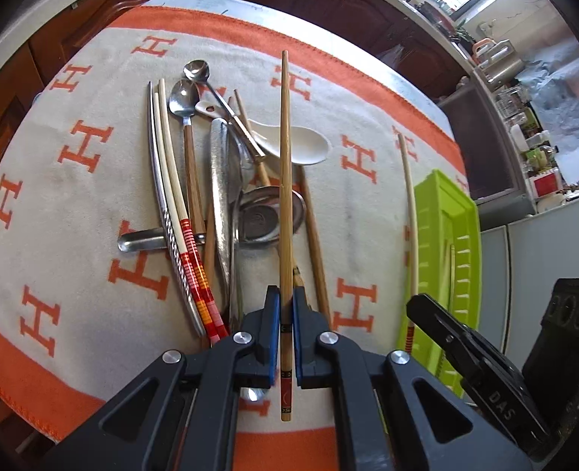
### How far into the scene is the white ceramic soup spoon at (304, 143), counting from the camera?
~17.8 centimetres

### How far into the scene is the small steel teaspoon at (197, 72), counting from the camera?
~16.8 centimetres

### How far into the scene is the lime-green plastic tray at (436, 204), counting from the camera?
~20.3 centimetres

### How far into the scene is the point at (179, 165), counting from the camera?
~15.5 centimetres

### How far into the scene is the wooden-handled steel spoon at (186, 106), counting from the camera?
~15.9 centimetres

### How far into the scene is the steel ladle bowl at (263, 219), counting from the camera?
~15.5 centimetres

